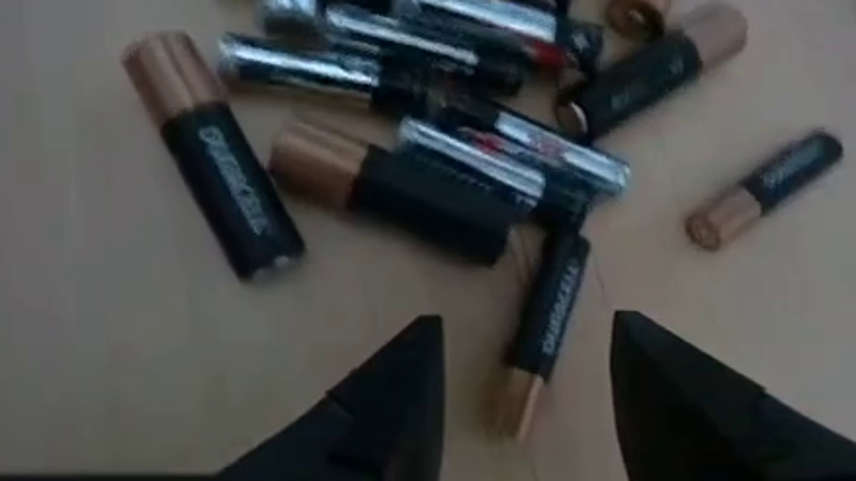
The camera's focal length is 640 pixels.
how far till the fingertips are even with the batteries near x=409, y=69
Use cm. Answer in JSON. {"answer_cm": 4.2}
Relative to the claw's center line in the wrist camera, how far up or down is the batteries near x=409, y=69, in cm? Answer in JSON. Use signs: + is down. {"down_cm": -4.0}
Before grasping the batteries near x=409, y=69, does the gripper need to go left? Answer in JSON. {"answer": true}
